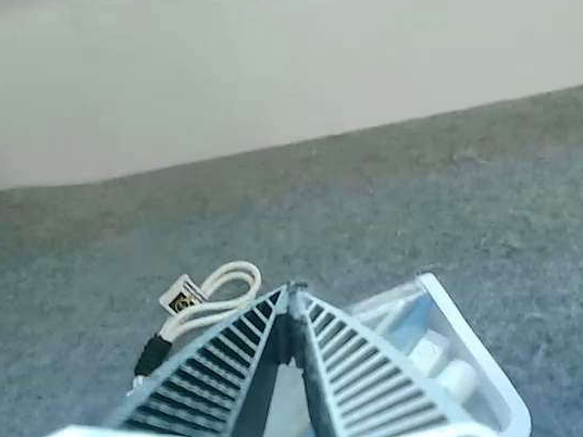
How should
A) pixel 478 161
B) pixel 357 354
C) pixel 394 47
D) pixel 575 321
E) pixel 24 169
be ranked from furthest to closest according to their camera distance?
pixel 24 169, pixel 394 47, pixel 478 161, pixel 575 321, pixel 357 354

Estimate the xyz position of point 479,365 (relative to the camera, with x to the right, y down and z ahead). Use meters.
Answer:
(0.104, 0.082, 0.270)

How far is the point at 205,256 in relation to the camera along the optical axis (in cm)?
43.8

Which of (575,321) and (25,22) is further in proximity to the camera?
(25,22)

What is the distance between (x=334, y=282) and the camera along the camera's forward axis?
0.37 meters

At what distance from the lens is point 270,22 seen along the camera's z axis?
474 millimetres

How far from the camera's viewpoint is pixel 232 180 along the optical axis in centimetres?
52.5

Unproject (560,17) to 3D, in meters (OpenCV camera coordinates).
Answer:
(0.258, -0.192, 0.466)

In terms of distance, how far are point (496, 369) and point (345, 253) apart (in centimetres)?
15.6

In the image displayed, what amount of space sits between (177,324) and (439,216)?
22.5cm

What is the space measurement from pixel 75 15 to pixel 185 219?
216 millimetres

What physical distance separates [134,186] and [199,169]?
77mm

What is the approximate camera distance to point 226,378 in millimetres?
98

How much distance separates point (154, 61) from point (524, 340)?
1.368 ft

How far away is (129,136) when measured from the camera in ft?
1.83

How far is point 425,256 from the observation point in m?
0.37

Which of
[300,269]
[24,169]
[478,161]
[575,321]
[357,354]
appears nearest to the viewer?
[357,354]

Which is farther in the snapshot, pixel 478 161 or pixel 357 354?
pixel 478 161

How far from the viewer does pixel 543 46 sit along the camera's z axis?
1.581 feet

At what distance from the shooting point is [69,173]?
0.59 meters

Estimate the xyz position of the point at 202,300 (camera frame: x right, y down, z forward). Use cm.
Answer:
(-7.0, 6.5, 39.3)

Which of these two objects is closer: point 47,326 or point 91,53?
point 47,326

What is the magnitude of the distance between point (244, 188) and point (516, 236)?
10.37 inches
